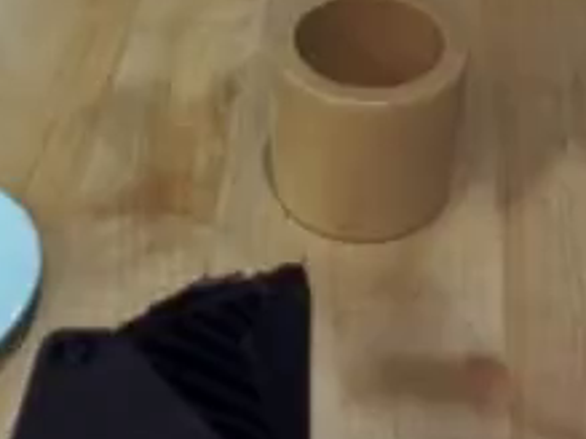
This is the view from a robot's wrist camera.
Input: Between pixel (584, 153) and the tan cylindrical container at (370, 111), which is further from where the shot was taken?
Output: Pixel (584, 153)
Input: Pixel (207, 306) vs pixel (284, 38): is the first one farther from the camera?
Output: No
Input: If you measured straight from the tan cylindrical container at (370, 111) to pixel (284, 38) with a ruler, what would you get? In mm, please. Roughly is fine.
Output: 37 mm
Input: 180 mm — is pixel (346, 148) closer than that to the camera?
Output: No
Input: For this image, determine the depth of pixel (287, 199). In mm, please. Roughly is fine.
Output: 307 mm
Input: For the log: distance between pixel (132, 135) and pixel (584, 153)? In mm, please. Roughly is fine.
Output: 154 mm
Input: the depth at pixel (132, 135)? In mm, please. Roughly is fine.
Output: 336 mm
